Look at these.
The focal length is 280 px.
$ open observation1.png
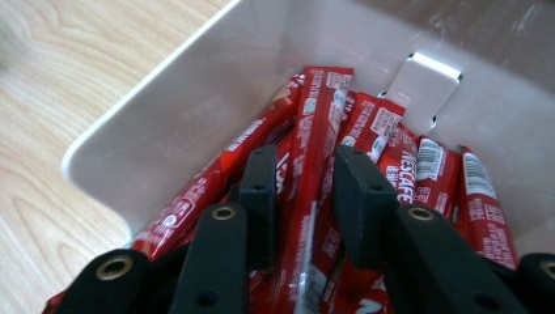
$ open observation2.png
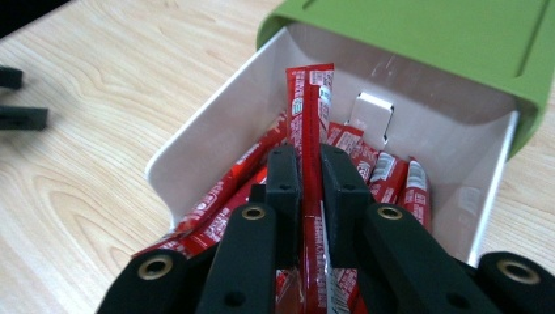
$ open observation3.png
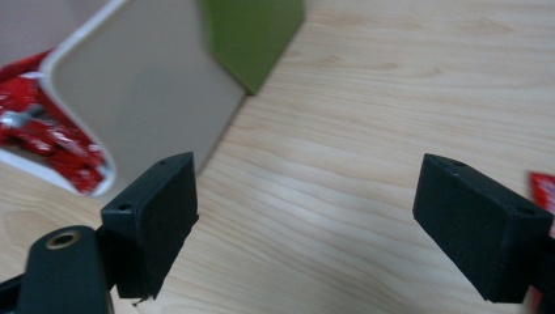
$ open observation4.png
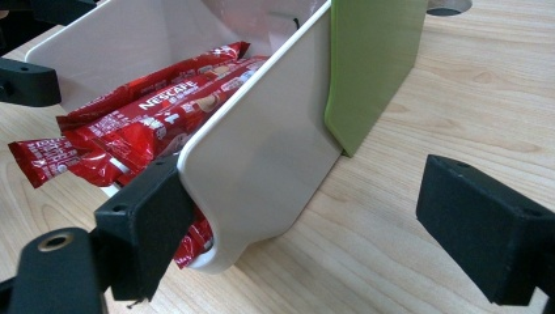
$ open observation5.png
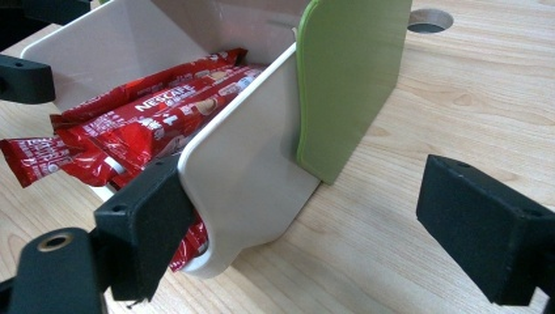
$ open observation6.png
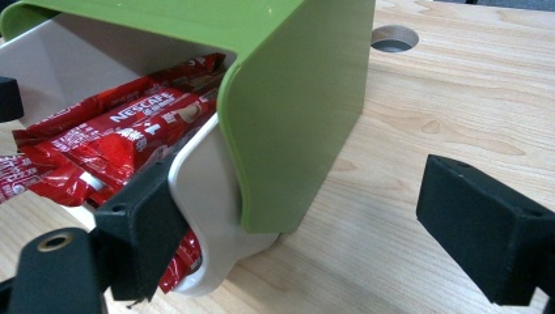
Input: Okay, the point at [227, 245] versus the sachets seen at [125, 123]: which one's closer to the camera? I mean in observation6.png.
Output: The point at [227, 245].
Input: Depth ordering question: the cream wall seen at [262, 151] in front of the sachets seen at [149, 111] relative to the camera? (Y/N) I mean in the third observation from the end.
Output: Y.
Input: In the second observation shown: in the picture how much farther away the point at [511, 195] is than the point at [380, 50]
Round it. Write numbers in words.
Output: Three inches.
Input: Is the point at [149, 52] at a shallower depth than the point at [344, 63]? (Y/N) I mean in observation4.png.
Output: N.
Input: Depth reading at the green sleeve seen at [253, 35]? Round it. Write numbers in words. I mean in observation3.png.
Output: Eight inches.
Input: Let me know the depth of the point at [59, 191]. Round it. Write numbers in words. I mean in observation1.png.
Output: Seven inches.
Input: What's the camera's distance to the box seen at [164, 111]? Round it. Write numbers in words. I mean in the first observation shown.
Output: Four inches.
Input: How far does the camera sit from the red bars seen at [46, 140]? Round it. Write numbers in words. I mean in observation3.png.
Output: Five inches.
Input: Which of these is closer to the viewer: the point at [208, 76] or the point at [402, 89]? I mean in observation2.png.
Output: The point at [402, 89].
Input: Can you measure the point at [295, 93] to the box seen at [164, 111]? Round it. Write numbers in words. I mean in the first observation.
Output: Three inches.
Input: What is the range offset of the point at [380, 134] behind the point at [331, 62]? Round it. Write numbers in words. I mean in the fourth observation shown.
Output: Three inches.
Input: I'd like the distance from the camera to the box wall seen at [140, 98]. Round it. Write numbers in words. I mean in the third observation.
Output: Five inches.
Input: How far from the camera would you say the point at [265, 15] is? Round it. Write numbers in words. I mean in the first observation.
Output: Four inches.
